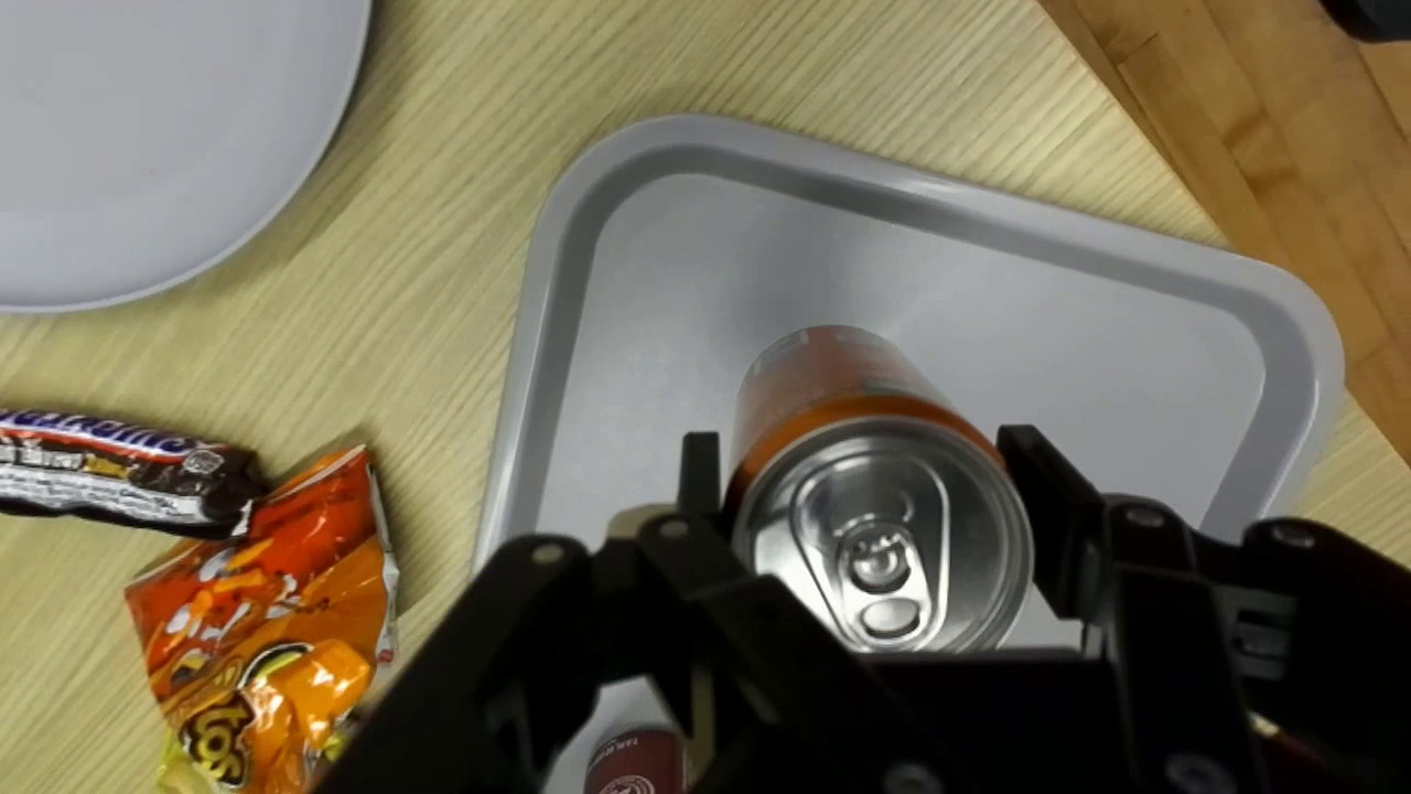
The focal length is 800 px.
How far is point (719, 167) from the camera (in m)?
0.279
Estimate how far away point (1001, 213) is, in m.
0.276
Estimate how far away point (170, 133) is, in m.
0.274
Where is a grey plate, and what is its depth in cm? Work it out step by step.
Pixel: (732, 233)
Opposite edges: (513, 344), (1326, 312)
Span in pixels = √((1326 - 513)² + (344 - 312)²) = 814 px
True span ≈ 29.2 cm
Depth = focal length · true span / span in pixels = 800 · 29.2 / 814 = 28.7 cm
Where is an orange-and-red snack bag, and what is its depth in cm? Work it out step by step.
Pixel: (261, 608)
Opposite edges: (145, 655), (394, 605)
Span in pixels = √((394 - 145)² + (655 - 605)²) = 254 px
True span ≈ 8.9 cm
Depth = focal length · true span / span in pixels = 800 · 8.9 / 254 = 28.0 cm
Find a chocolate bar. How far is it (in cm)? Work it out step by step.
Pixel: (105, 470)
Opposite edges: (123, 524), (136, 425)
Span in pixels = √((136 - 123)² + (524 - 425)²) = 100 px
True span ≈ 3.6 cm
Depth = focal length · true span / span in pixels = 800 · 3.6 / 100 = 28.8 cm
